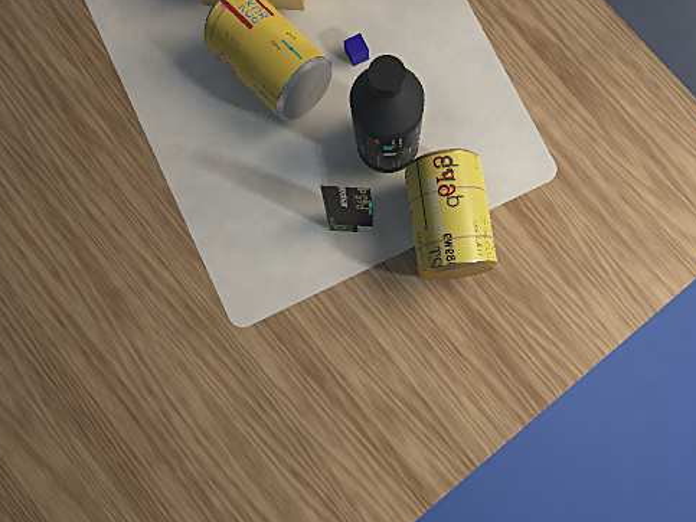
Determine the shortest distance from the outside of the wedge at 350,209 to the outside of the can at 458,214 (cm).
4
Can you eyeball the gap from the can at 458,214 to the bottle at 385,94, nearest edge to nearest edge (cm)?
1
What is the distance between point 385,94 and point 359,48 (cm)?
16
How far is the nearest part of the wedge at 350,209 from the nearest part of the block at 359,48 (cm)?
16
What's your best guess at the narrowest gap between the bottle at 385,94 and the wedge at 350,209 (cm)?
5
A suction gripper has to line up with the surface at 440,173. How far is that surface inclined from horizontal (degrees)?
13
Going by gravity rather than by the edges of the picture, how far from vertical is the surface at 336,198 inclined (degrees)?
12
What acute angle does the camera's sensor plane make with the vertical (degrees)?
79
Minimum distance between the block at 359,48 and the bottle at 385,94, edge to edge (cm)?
6
